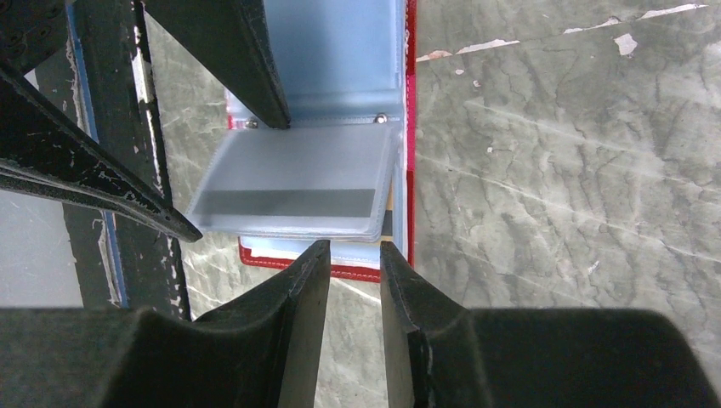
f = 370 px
Which one's nearer, point (431, 290) or point (201, 141)? Reply in plain English.
Comparing how far point (431, 290) and point (201, 141) are from the camera, the nearer is point (431, 290).
Could you estimate how far point (306, 211) is from the camera? Reply in plain English.
The distance from the camera to point (306, 211) comes out to 14.5 cm.
Is point (482, 137) farther from the camera than point (102, 46)?
Nope
